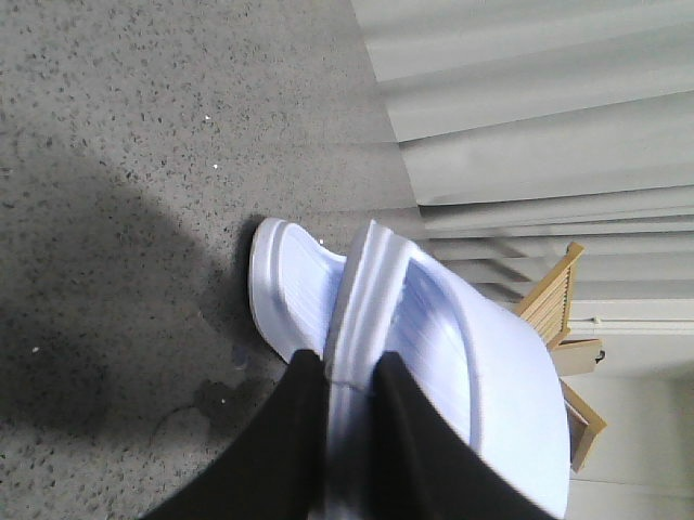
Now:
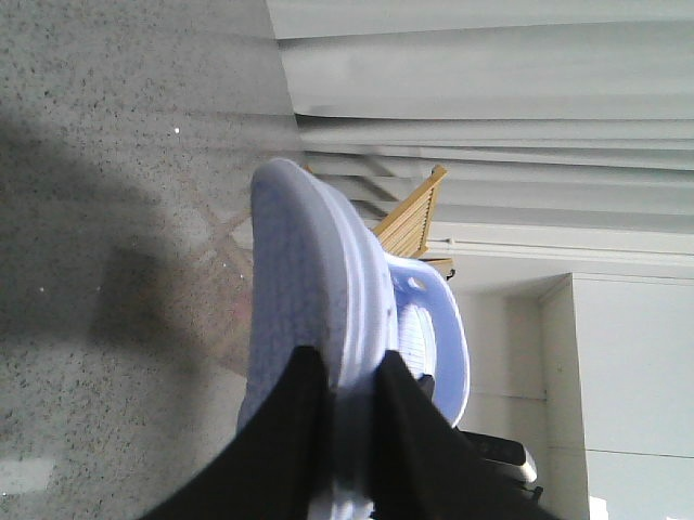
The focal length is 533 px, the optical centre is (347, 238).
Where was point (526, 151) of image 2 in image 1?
[672, 219]
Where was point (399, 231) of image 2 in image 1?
[538, 313]
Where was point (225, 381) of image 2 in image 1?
hidden
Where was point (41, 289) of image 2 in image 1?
[223, 399]
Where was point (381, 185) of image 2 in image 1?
[511, 266]
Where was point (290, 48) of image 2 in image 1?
[411, 148]
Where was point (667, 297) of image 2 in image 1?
out of view
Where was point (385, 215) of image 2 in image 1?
[520, 297]
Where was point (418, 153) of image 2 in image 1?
[548, 231]
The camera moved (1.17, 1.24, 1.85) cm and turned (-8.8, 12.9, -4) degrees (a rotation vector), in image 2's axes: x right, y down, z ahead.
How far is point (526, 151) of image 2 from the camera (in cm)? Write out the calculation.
Same point in image 1: (672, 219)
Lens distortion: small
With the camera's turn undone = (672, 219) rotated by (8.8, -12.9, 4) degrees = (531, 159)
Parallax in y = 159 - 151 = 8 px, too small to triangulate
Depth by eye ≈ 100.4 cm
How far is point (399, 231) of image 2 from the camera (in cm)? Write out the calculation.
Same point in image 1: (538, 313)
Lens distortion: small
With the camera's turn undone = (538, 313) rotated by (8.8, -12.9, 4) degrees = (407, 237)
Parallax in x = 407 - 399 = 8 px, too small to triangulate
Depth by eye ≈ 108.2 cm
